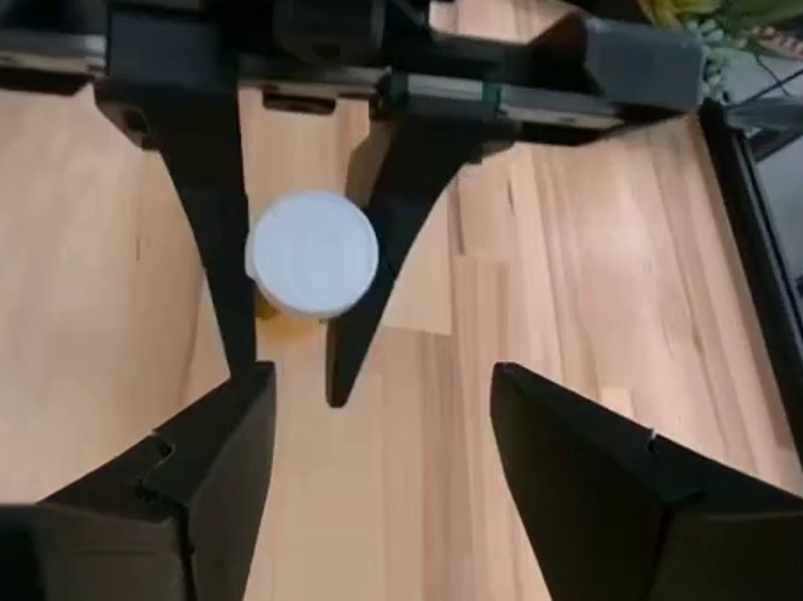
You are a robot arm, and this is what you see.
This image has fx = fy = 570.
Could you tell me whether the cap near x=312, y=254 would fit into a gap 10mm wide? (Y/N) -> N
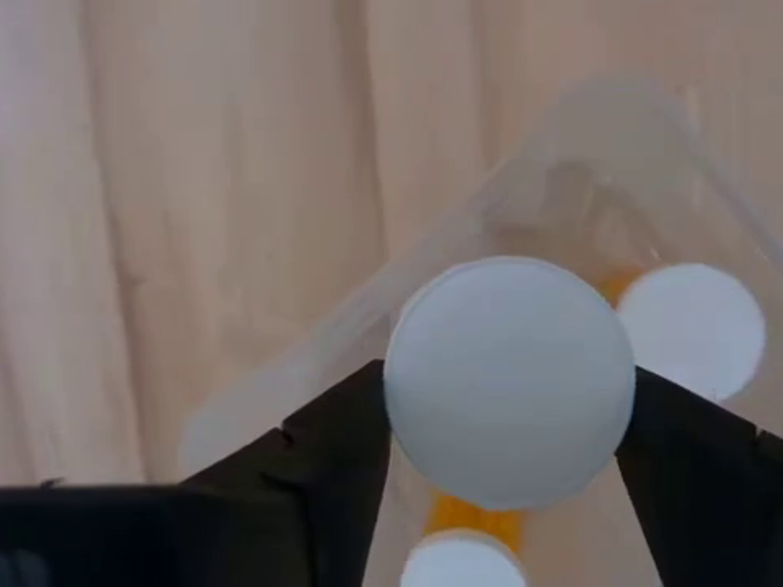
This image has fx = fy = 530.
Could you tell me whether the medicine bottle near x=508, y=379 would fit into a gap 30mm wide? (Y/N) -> N
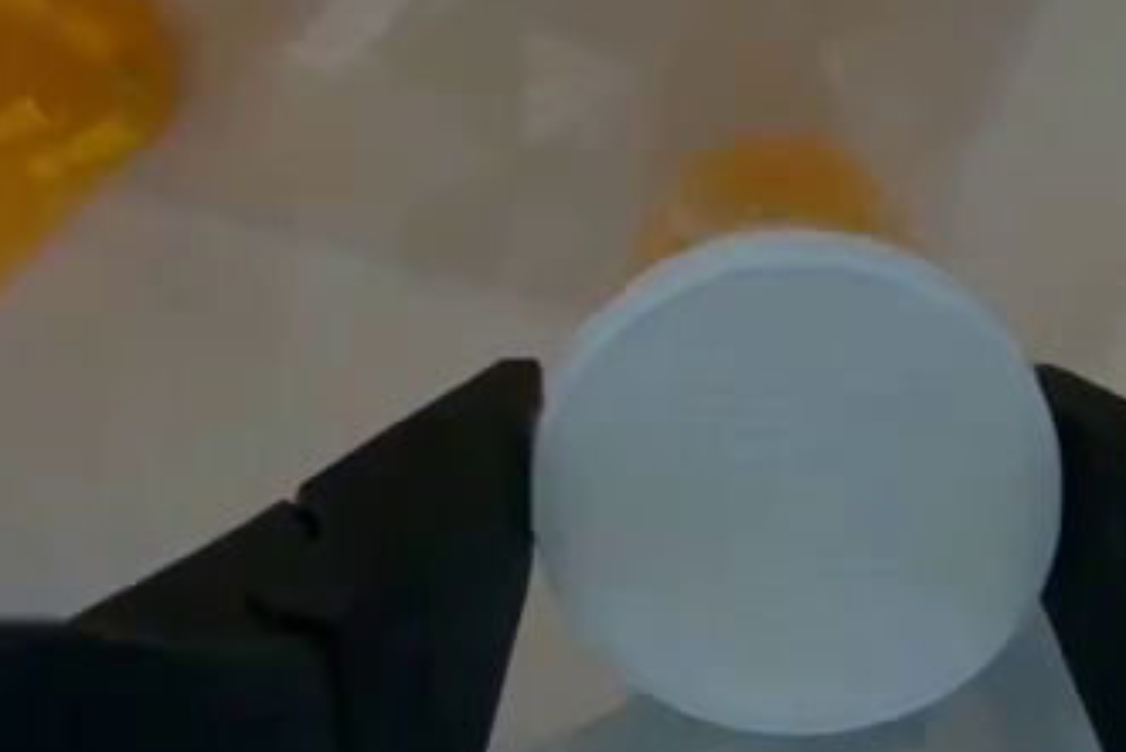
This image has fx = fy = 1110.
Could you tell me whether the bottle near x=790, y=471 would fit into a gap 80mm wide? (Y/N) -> Y
